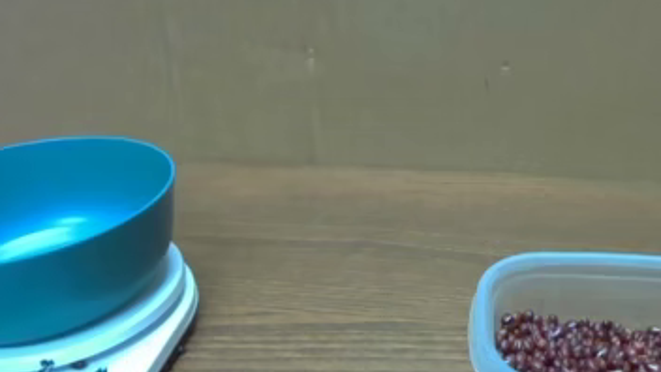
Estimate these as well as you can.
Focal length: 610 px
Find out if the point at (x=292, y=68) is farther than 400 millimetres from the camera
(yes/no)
yes

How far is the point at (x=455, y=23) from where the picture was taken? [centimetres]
around 56 centimetres

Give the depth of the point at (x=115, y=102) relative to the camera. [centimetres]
around 69 centimetres

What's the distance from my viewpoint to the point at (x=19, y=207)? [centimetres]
around 45 centimetres

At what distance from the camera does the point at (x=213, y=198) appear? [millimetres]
around 597 millimetres

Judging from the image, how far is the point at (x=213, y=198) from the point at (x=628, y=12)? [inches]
around 17 inches

